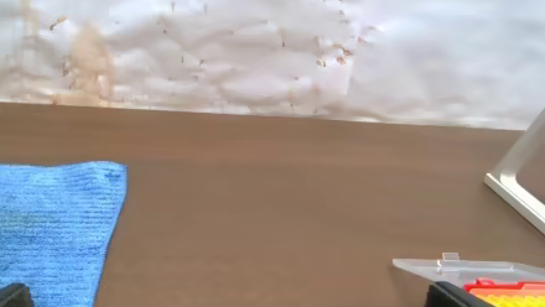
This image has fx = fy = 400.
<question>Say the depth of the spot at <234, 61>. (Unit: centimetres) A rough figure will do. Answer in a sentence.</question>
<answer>The spot at <234, 61> sits about 59 cm away.</answer>
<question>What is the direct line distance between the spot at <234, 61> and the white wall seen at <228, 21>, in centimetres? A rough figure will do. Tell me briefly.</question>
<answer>Straight line: 6 cm.</answer>
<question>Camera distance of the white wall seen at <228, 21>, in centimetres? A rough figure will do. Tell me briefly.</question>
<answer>Close to 56 cm.</answer>
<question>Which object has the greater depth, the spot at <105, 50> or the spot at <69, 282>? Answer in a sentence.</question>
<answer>The spot at <105, 50> is further away.</answer>
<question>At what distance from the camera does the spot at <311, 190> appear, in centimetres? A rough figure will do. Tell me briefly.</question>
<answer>Depth: 47 cm.</answer>
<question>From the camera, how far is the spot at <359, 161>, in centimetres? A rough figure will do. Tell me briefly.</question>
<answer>About 55 cm.</answer>
